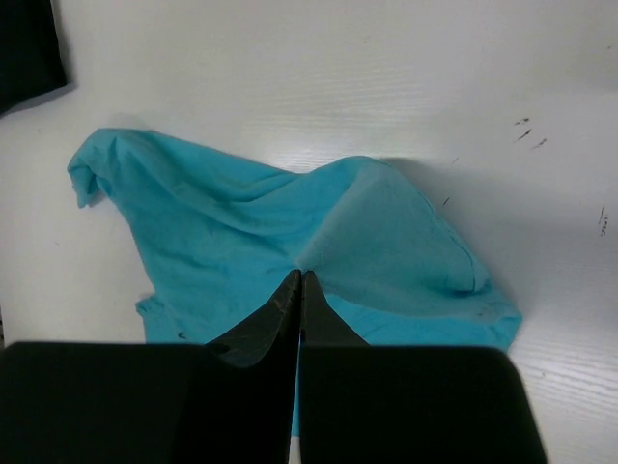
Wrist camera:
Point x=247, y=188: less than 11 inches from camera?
no

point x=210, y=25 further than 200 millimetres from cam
yes

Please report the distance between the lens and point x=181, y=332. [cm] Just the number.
46.4

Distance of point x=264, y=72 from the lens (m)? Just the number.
0.396

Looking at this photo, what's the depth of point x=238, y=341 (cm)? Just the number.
8.0

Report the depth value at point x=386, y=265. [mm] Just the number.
279

